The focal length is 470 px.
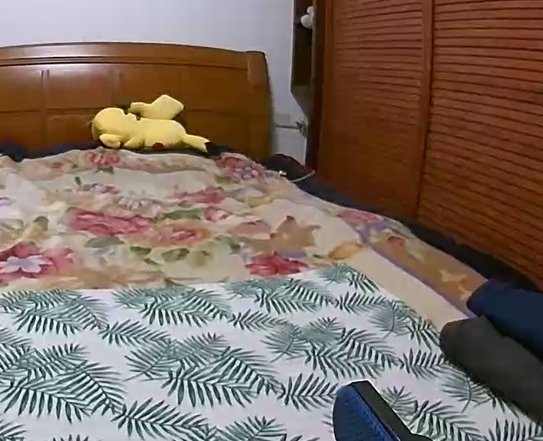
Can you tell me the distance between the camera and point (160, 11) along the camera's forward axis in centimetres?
207.8

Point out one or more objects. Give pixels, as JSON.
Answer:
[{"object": "leaf-print sheet", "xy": [140, 418]}]

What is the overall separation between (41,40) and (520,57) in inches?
74.72

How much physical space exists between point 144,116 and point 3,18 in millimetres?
811

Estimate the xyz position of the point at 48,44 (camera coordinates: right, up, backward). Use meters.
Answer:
(-0.956, 0.818, -1.903)

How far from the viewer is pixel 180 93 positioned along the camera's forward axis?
217.8 centimetres

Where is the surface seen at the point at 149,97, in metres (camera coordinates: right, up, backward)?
(-0.542, 0.574, -2.122)

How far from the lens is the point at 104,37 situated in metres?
2.008

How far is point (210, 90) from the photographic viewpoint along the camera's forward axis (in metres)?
2.237

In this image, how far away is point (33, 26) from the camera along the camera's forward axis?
1.861 m

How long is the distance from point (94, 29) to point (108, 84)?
27.5 cm

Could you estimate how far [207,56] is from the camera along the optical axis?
2.200m

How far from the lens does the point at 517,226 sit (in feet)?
3.728

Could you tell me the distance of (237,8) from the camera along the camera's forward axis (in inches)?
87.13
